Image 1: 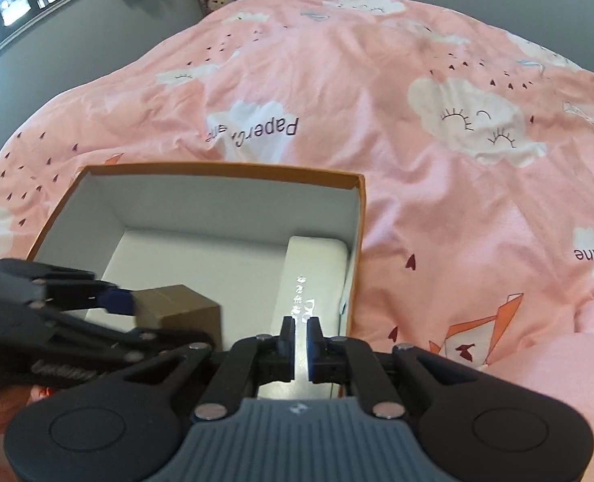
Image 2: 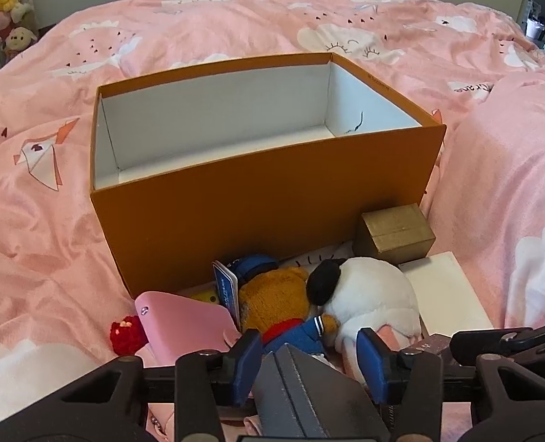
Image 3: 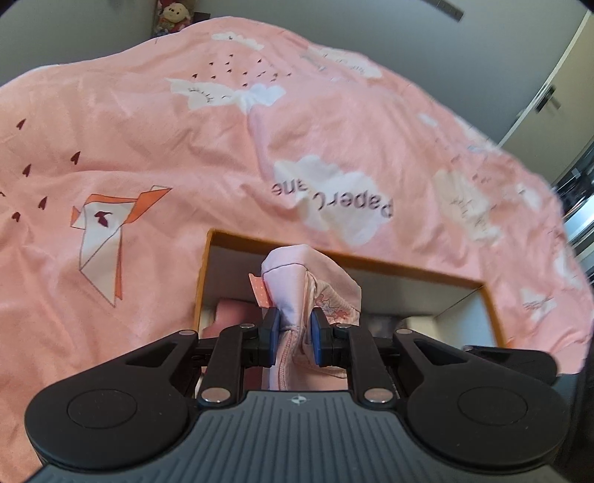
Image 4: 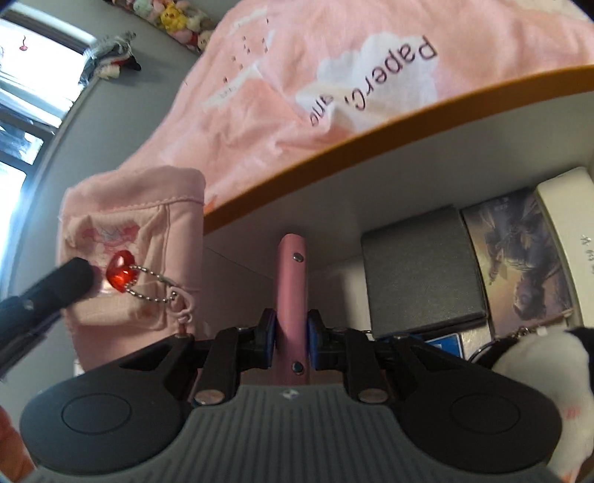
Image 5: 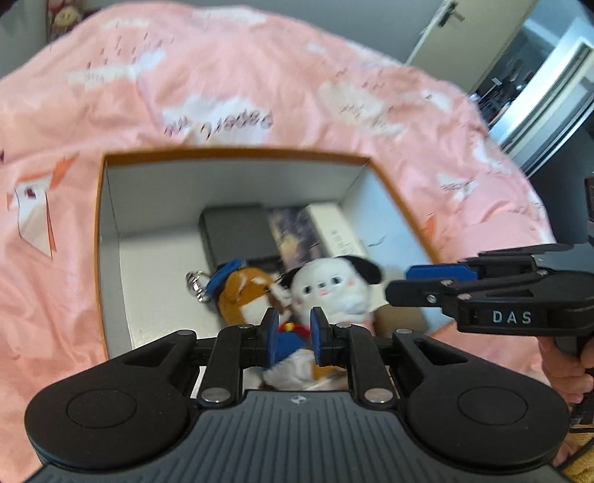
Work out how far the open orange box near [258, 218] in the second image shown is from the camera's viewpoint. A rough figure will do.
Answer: Approx. 29 cm.
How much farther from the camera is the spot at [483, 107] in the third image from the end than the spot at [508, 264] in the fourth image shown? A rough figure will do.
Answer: 134 cm.
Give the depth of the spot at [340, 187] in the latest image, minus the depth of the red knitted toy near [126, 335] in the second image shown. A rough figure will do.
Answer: 11 cm.
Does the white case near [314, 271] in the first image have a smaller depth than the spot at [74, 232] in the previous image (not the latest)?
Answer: Nope.
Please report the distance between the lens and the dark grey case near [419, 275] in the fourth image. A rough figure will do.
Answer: Approx. 16 cm.
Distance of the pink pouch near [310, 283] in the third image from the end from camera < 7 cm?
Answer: Nope.
